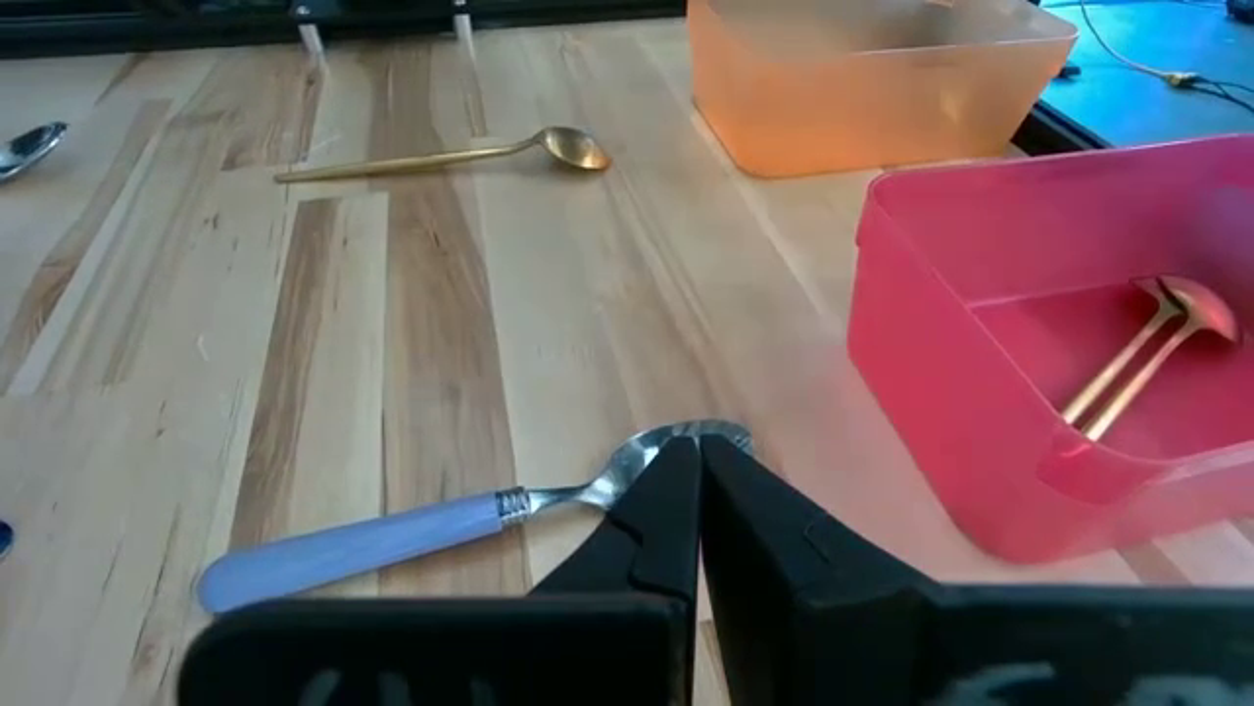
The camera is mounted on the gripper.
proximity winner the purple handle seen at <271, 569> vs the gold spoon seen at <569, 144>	purple handle
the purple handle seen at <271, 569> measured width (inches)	0.6
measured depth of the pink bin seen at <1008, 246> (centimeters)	26.2
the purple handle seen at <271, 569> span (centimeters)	8.6
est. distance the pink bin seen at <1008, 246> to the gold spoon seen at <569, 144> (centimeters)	22.0
